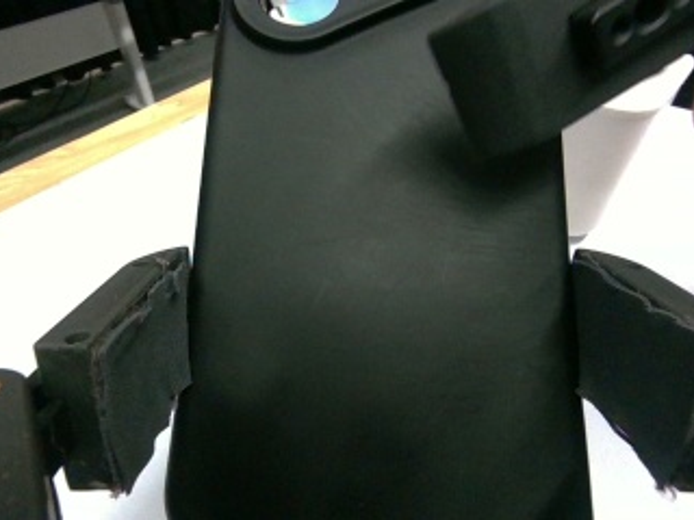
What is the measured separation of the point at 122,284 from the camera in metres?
0.075

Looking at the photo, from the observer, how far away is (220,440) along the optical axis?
7.9cm

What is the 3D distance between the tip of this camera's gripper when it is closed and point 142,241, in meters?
0.249

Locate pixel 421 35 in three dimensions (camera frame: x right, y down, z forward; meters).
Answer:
(0.015, -0.045, 0.095)

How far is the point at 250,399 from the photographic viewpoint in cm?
8.0

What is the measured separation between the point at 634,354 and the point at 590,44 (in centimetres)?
5.0

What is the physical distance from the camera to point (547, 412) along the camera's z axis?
0.266 feet

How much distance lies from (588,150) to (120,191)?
1.058ft

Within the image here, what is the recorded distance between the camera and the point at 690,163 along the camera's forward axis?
1.199 ft

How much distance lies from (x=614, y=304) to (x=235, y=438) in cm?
6.6

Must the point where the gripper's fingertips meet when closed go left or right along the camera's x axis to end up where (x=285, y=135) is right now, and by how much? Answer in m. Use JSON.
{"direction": "left", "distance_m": 0.018}

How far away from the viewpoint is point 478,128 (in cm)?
7.6

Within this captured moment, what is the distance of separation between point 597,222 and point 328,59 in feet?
0.872

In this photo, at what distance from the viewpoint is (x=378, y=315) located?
83mm

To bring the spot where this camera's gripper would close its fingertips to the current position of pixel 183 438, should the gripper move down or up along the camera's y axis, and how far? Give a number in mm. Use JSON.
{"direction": "down", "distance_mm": 23}

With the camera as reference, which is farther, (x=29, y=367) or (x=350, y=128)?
(x=29, y=367)

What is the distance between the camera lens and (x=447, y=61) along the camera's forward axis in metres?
0.072

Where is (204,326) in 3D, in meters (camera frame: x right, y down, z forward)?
(-0.025, 0.012, 0.082)

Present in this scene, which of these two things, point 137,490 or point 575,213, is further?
point 575,213

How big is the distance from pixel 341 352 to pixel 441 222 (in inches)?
1.18

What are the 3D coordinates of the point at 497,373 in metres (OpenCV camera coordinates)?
(0.026, 0.020, 0.082)

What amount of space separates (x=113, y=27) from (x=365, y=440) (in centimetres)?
183.8

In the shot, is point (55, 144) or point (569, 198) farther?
point (55, 144)

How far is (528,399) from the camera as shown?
0.081 meters

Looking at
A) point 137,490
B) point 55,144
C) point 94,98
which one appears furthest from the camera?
point 94,98

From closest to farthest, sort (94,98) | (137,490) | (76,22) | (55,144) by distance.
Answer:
(137,490), (76,22), (55,144), (94,98)

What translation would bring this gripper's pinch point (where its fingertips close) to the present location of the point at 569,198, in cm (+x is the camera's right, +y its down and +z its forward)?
(12.6, -4.5, 17.0)
